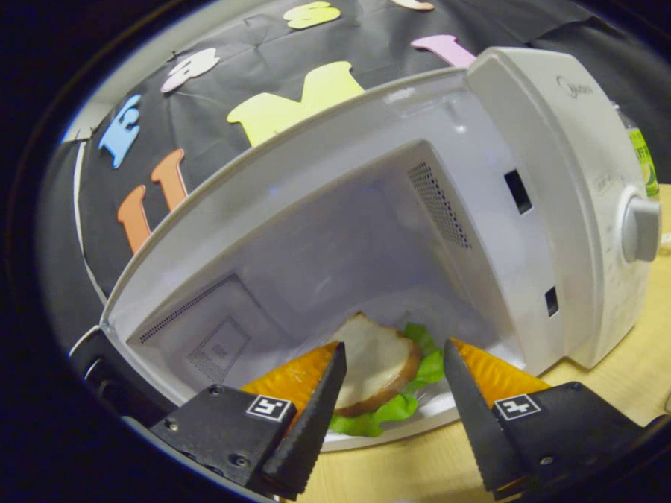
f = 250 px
1. Guess how far the surface at x=305, y=411 is from the lens.
A: 3 cm
B: 7 cm
C: 2 cm
D: 16 cm
B
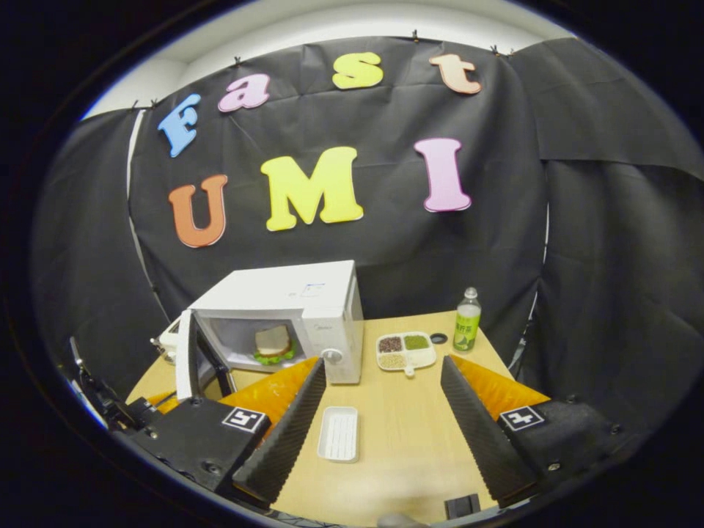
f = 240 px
2. Guess how far the green bottle at x=466, y=320 is from the lens.
A: 110 cm
B: 11 cm
C: 51 cm
D: 24 cm
C
